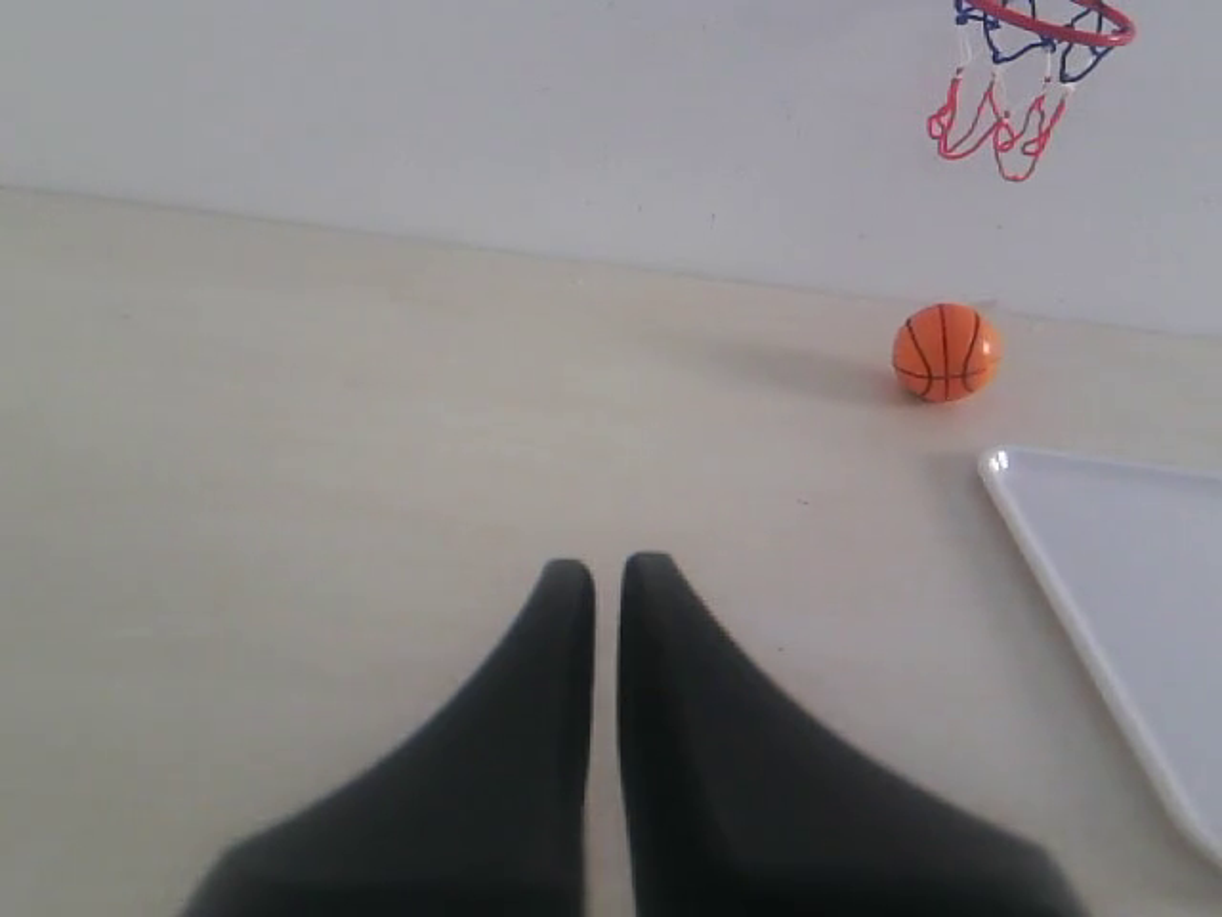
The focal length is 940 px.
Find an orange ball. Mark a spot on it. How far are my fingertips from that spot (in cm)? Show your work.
Where the fingertips would meet: pixel (620, 666), depth ~ 12.0 cm
Orange ball: pixel (948, 354), depth ~ 56.1 cm
Ahead = object depth - fingertip depth = 56.1 - 12.0 = 44.1 cm
Right of the fingertips ~ 20.1 cm
Down from the fingertips ~ -6.9 cm
Total distance = sqrt(ahead**2 + right**2 + down**2) = sqrt(44.1**2 + 20.1**2 + (-6.9)**2) = 49.0 cm
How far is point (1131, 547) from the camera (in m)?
0.481
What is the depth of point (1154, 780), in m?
0.357
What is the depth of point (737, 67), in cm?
62.2
